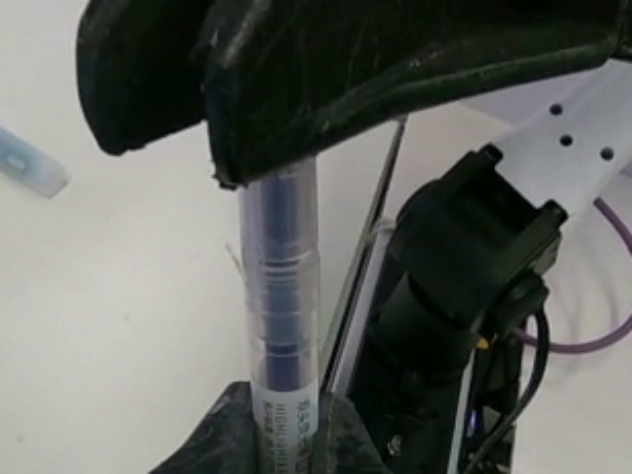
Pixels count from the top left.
What's the distance from my viewpoint to the point at (185, 321)? Round it. Answer in a sentence.
The distance between the camera and the point at (185, 321) comes out to 49 cm.
What's the 3D distance the point at (433, 52) to the point at (185, 321)? Round it. Answer in a sentence.
Taking depth into account, the point at (433, 52) and the point at (185, 321) are 40 cm apart.
How far back from the lens is the point at (339, 187)? Round it. Answer in a sentence.
From the look of it, the point at (339, 187) is 62 cm from the camera.
In this picture, how far from the camera is the point at (516, 66)? Round it. Answer in a sentence.
From the look of it, the point at (516, 66) is 12 cm from the camera.
